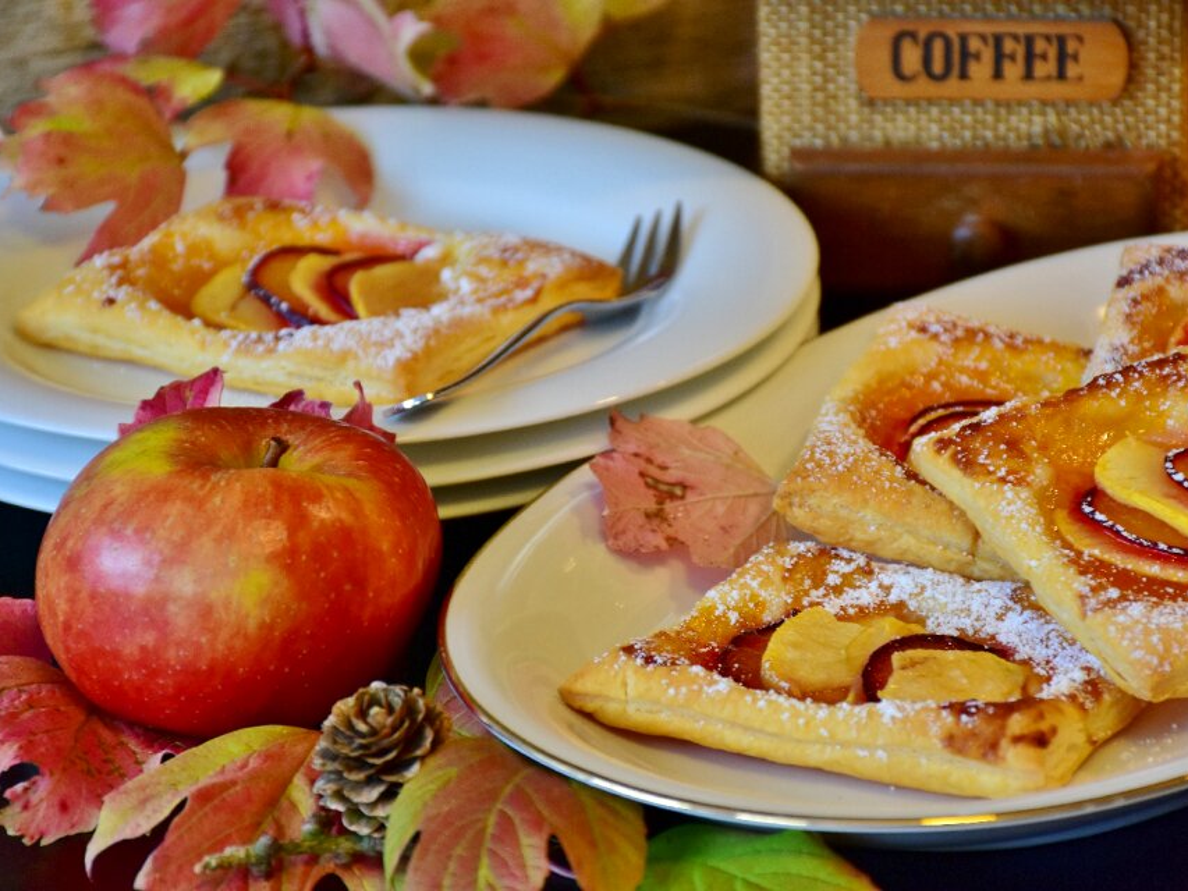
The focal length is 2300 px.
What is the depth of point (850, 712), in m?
0.388
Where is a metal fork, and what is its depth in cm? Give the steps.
Position in the image: (635, 293)
Opposite edges: (387, 415), (680, 240)
Apparent size = √((680 − 387)² + (415 − 240)²) = 341 px
True size ≈ 8.7 cm
Distance = focal length × true size ÷ apparent size = 2300 × 8.7 ÷ 341 = 58.7 cm
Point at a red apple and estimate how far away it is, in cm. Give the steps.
Position in the image: (236, 570)
Opposite edges: (38, 614), (439, 522)
Apparent size = √((439 − 38)² + (614 − 522)²) = 411 px
True size ≈ 7.3 cm
Distance = focal length × true size ÷ apparent size = 2300 × 7.3 ÷ 411 = 40.9 cm
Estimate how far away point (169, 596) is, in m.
0.403
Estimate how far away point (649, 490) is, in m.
0.458
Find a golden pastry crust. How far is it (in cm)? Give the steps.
Position in the image: (312, 352)
Opposite edges: (20, 315), (617, 290)
Apparent size = √((617 − 20)² + (315 − 290)²) = 598 px
True size ≈ 14.7 cm
Distance = focal length × true size ÷ apparent size = 2300 × 14.7 ÷ 598 = 56.5 cm
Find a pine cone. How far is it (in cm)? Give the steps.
Position in the image: (373, 751)
Opposite edges: (339, 810), (411, 688)
Apparent size = √((411 − 339)² + (810 − 688)²) = 142 px
True size ≈ 2.4 cm
Distance = focal length × true size ÷ apparent size = 2300 × 2.4 ÷ 142 = 38.9 cm
